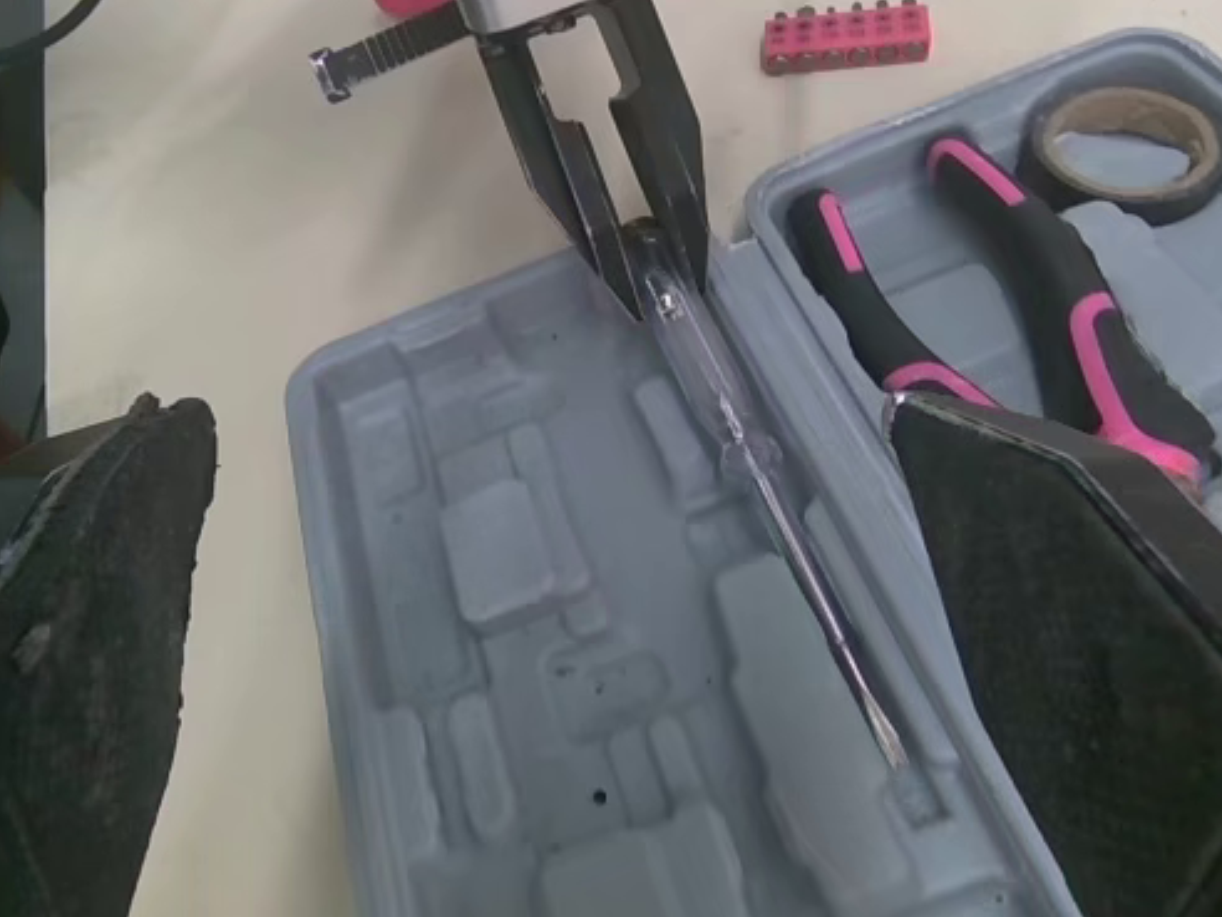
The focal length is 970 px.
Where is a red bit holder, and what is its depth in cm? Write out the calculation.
Position in the image: (850, 33)
Opposite edges: (761, 45), (929, 29)
Apparent size = √((929 - 761)² + (45 - 29)²) = 169 px
Physical size ≈ 4.8 cm
Depth = focal length × physical size / apparent size = 970 × 4.8 / 169 = 27.6 cm
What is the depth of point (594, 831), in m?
0.178
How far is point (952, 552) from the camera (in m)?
0.088
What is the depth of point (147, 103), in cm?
41.0
